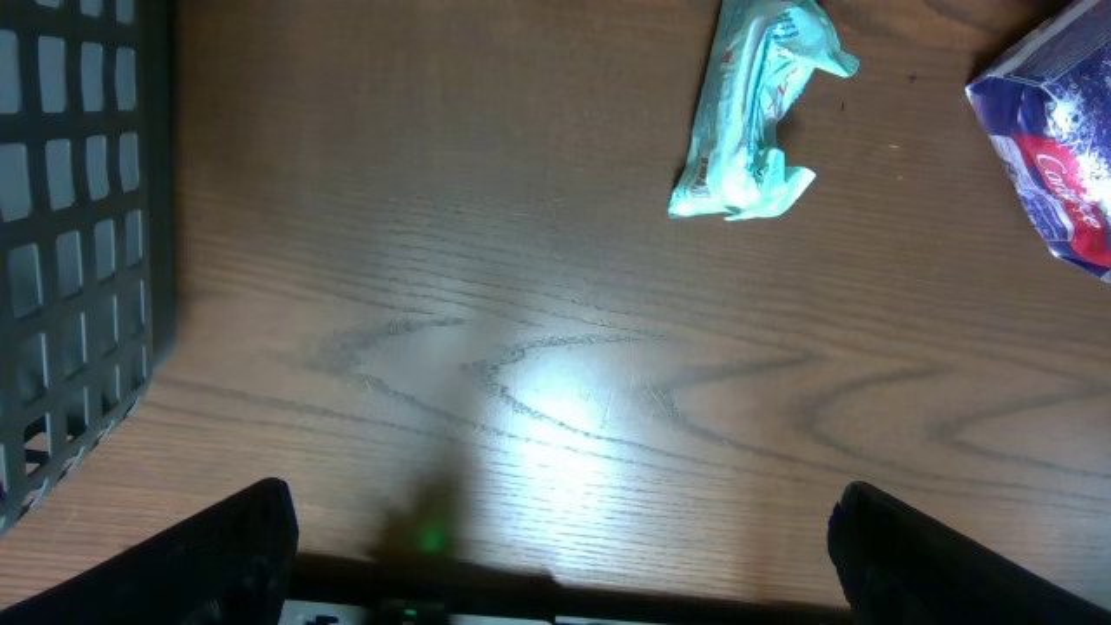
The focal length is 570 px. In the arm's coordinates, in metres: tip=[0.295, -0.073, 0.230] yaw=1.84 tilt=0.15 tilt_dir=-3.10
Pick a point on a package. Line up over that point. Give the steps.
Package: at (1038, 96)
Where the gripper would land: (545, 244)
Offset right in the picture ≈ 0.227 m
Offset up in the picture ≈ 0.081 m
Picture right, in the arm's axes = (cos(yaw), sin(yaw)) = (cos(1.84), sin(1.84)) = (-0.266, 0.964)
Picture up, in the arm's axes = (-sin(yaw), cos(yaw)) = (-0.964, -0.266)
Move = offset right × picture right + offset up × picture up = 0.227 × (-0.266, 0.964) + 0.081 × (-0.964, -0.266) = (-0.138, 0.197) m
Goal = tip + move = (0.295, -0.073) + (-0.138, 0.197) = (0.157, 0.124) m
Length of the move = √((-0.138)² + 0.197²) = 0.241 m
Lined up already (within 0.02 m)? 0.241 ≥ 0.02, so no
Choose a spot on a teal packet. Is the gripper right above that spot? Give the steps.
Teal packet: at (776, 42)
Where the gripper would land: (545, 244)
Offset right in the picture ≈ 0.100 m
Offset up in the picture ≈ 0.101 m
Picture right, in the arm's axes = (cos(yaw), sin(yaw)) = (cos(1.84), sin(1.84)) = (-0.266, 0.964)
Picture up, in the arm's axes = (-sin(yaw), cos(yaw)) = (-0.964, -0.266)
Move = offset right × picture right + offset up × picture up = 0.100 × (-0.266, 0.964) + 0.101 × (-0.964, -0.266) = (-0.124, 0.070) m
Goal = tip + move = (0.295, -0.073) + (-0.124, 0.070) = (0.171, -0.003) m
Length of the move = √((-0.124)² + 0.070²) = 0.142 m
Lined up (within 0.02 m)? 0.142 ≥ 0.02, so no
